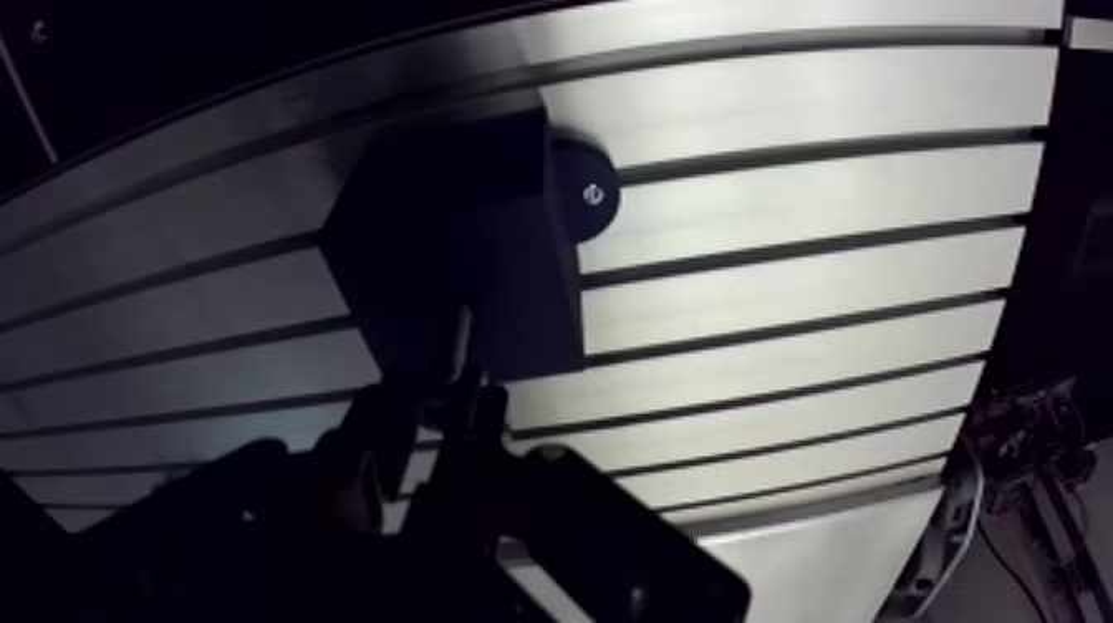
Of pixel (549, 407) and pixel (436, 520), pixel (436, 520) is higher.
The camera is 23.2 centimetres above the work surface.
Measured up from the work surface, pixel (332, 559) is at 18.7 centimetres.
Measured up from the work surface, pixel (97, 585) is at 19.8 centimetres.
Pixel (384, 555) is 18.5 centimetres above the work surface.
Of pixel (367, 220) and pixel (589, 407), pixel (367, 220) is higher.
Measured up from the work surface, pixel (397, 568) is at 18.8 centimetres.
